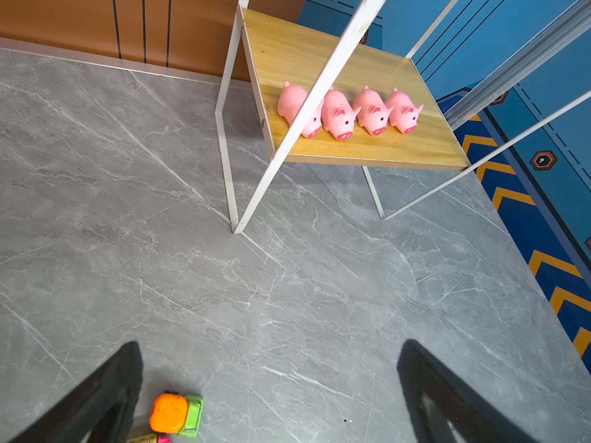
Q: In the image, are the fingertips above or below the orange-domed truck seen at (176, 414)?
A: above
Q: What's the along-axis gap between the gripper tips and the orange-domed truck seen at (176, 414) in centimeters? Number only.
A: 6.8
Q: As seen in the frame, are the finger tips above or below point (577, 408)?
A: above
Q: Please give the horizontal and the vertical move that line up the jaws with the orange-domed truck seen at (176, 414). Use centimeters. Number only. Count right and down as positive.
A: -8.2, 16.7
